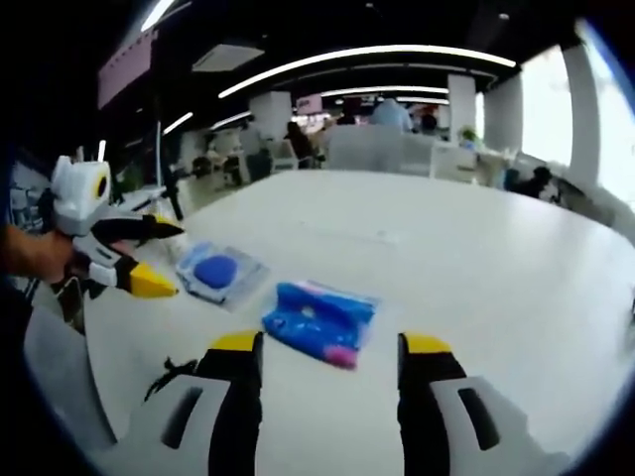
Prompt: Of the two, the surface at (329, 212) and the surface at (221, 93), which is closest to the camera?
Response: surface at (329, 212)

Prompt: how far is the surface at (492, 173) from the surface at (221, 93) in real life
I need it in m.
Response: 6.45

Prompt: Is it the case that the surface at (213, 309) is closer to the camera than the surface at (315, 157)?
Response: Yep

Prompt: So how far is the surface at (272, 67) from the surface at (329, 212) in m?
Response: 4.71

